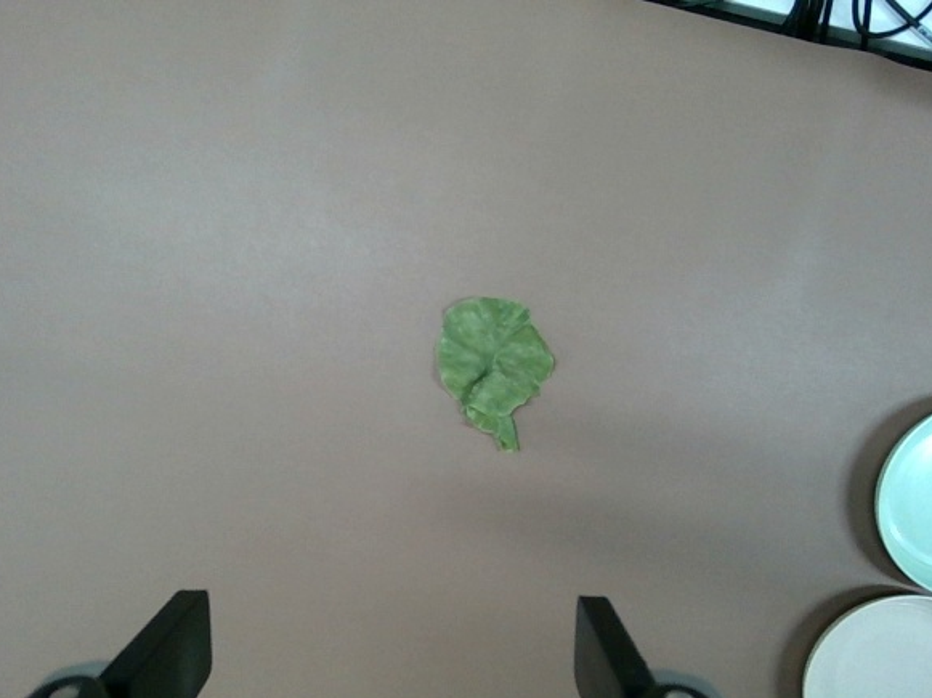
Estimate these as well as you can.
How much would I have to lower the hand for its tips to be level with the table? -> approximately 448 millimetres
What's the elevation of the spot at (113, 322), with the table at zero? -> approximately 0 millimetres
